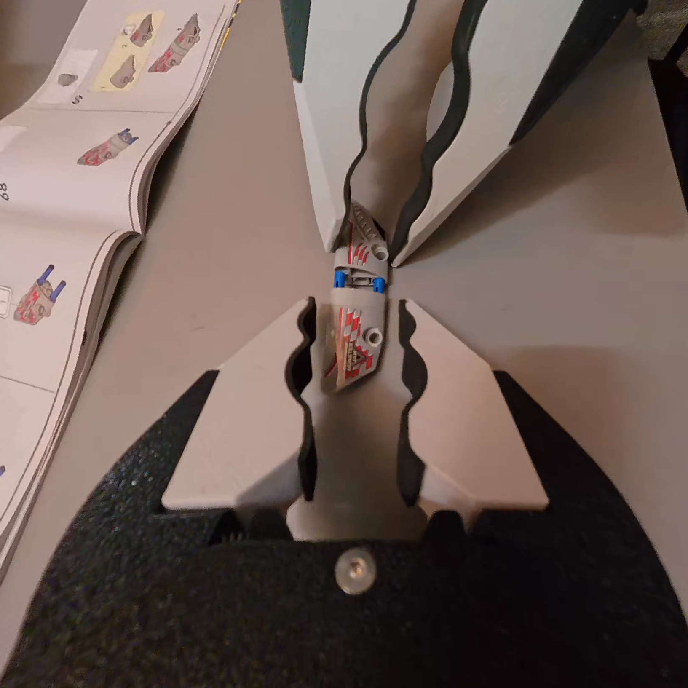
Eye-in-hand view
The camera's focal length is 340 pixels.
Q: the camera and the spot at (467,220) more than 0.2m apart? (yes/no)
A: No
